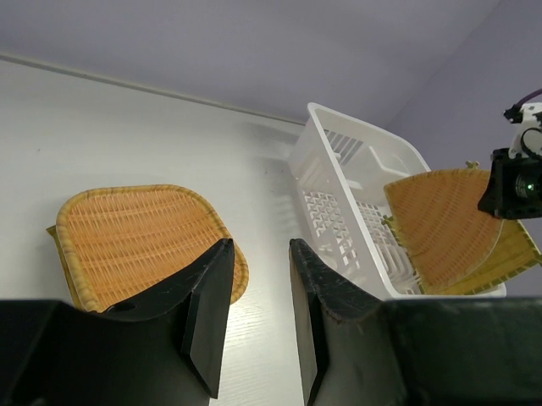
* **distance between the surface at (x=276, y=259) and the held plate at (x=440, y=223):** 12 inches
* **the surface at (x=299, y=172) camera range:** 26 inches
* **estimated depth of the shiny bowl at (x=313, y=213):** Not visible
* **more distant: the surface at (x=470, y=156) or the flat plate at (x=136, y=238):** The surface at (x=470, y=156)
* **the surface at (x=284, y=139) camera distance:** 31 inches
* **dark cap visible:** No
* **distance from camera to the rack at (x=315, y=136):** 24 inches
